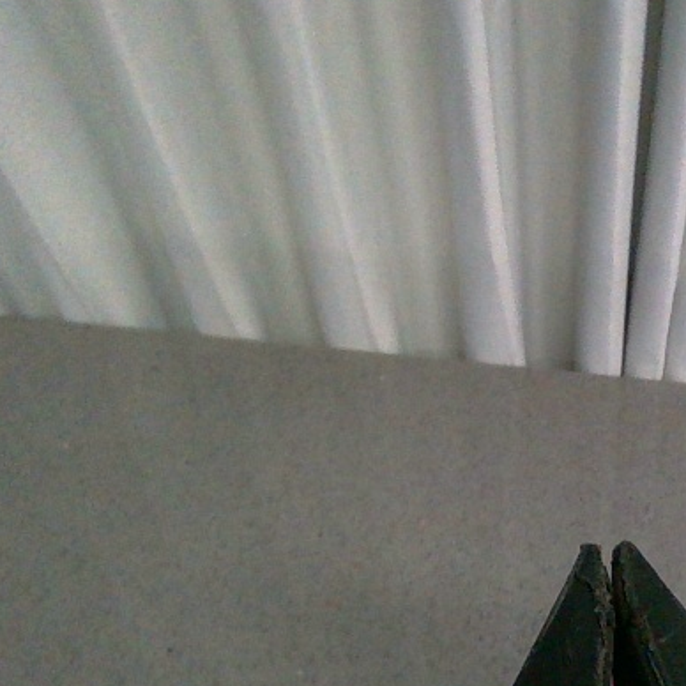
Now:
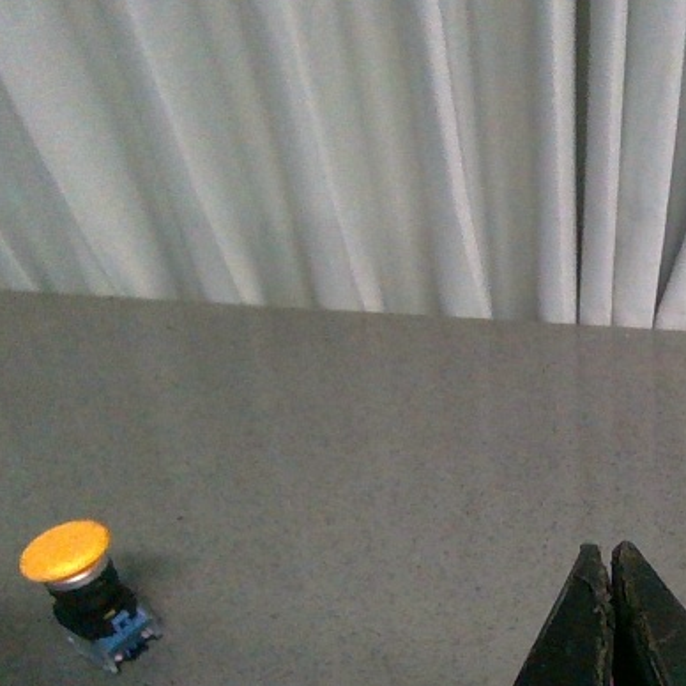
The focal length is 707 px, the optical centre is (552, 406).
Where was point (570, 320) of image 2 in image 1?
[614, 372]
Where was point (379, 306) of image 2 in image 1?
[394, 347]
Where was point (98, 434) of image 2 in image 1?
[69, 516]
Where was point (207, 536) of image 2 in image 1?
[203, 675]
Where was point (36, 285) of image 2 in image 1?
[2, 308]
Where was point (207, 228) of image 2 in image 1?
[197, 253]
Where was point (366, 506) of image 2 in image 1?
[396, 633]
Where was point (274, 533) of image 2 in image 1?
[286, 671]
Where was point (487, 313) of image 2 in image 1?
[519, 360]
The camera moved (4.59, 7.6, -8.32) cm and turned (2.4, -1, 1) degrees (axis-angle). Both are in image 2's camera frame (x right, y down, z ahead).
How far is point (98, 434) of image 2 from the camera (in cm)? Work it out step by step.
In image 1: (69, 516)
Lens distortion: small
Corrected for the turn = (69, 516) rotated by (-2.4, 1, -1) degrees = (86, 553)
Disparity in y = 553 − 434 = 119 px
Pixels from centre = 553 − 406 = 147 px
Depth = (focal length × move down − pixels from centre × move ahead) ÷ disparity = (707 × 7.6 − 147 × (-8.32)) ÷ 119 = (5373.2 − (-1223.04)) ÷ 119 = 6596.24 ÷ 119 = 55.4 cm
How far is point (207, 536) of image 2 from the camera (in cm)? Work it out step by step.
In image 1: (203, 675)
Lens distortion: small
Corrected for the turn = (203, 675) rotated by (-2.4, 1, -1) degrees = (217, 713)
Disparity in y = 713 − 536 = 177 px
Pixels from centre = 713 − 406 = 307 px
Depth = (focal length × move down − pixels from centre × move ahead) ÷ disparity = (707 × 7.6 − 307 × (-8.32)) ÷ 177 = (5373.2 − (-2554.24)) ÷ 177 = 7927.44 ÷ 177 = 44.8 cm
